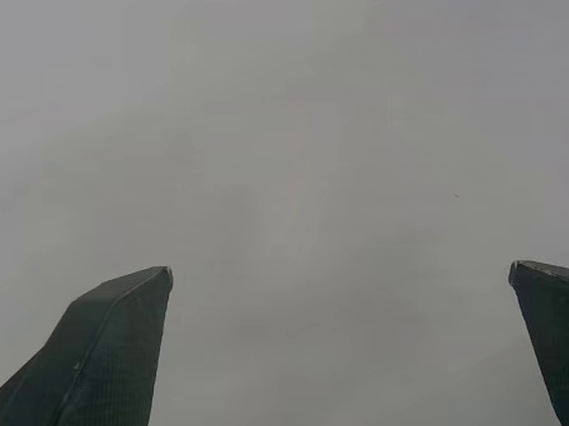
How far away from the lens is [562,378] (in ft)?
0.261

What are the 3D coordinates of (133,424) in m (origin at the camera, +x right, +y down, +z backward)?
(-0.023, 0.032, -0.074)

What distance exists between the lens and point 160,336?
0.092 meters

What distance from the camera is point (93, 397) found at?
2.43 inches

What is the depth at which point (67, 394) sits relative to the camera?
0.057m

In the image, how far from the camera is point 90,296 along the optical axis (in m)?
0.075

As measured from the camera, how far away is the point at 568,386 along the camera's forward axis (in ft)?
0.254

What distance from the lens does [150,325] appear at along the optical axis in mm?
87

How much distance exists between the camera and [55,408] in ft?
0.182

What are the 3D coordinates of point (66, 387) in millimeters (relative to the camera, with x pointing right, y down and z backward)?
(-26, 21, -58)

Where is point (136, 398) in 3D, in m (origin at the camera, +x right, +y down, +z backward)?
(-0.023, 0.029, -0.076)

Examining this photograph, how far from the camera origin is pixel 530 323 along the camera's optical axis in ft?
0.299
